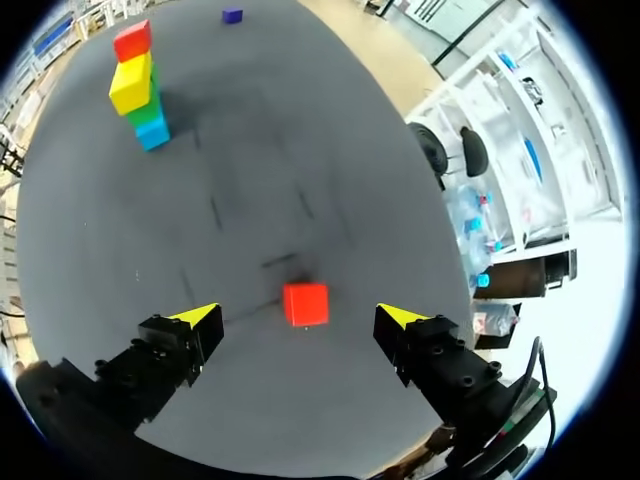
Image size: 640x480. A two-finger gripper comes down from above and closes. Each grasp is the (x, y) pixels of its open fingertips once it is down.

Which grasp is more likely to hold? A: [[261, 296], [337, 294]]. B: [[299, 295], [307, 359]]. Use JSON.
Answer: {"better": "A", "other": "finger_hits_object"}

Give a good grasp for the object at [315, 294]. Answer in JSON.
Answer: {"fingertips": [[271, 303], [329, 298]]}

